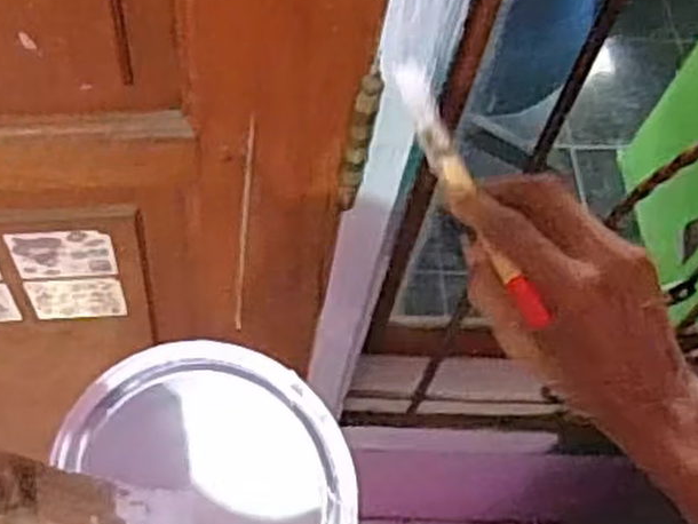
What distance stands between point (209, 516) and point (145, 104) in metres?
0.27

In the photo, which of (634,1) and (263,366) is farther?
(634,1)

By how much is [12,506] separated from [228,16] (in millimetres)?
309

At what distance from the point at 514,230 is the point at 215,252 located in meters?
0.30

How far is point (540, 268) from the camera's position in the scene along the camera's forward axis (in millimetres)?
447

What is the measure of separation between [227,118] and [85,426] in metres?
0.28

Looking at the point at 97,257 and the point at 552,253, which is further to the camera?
the point at 97,257

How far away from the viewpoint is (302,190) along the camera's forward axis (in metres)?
0.64

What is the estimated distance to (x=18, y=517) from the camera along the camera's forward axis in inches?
10.10

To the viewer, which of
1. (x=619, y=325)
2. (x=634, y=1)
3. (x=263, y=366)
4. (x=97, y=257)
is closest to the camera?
(x=263, y=366)

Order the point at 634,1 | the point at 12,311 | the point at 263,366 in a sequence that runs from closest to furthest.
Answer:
the point at 263,366, the point at 12,311, the point at 634,1

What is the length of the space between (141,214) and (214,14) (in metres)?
0.21

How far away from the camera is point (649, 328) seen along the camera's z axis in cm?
45.3

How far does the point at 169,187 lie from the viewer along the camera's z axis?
62.9 cm

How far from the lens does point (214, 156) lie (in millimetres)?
590

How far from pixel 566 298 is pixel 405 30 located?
17.3 centimetres

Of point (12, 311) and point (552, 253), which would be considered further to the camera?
point (12, 311)

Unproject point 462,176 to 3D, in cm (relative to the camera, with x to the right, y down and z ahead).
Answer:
(6.1, -4.7, 50.0)

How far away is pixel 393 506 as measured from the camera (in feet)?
4.75

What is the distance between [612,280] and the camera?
440 millimetres

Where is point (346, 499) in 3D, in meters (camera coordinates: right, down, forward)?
(-0.001, 0.083, 0.330)

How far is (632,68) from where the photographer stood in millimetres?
1022

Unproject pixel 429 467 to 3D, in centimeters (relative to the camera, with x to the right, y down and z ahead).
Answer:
(12.1, 31.2, 144.5)
